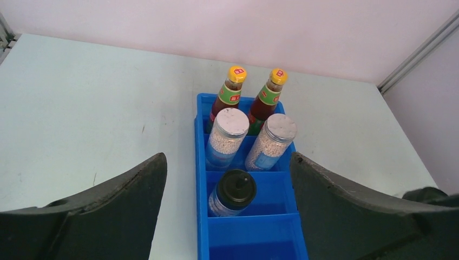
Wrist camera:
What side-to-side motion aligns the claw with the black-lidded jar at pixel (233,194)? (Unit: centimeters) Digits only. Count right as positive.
0.6
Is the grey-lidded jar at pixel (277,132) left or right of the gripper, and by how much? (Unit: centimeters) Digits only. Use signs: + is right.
8.3
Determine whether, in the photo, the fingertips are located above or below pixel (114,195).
above
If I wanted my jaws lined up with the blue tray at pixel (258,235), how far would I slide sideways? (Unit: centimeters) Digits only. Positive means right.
5.6
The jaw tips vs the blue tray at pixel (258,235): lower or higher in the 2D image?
higher
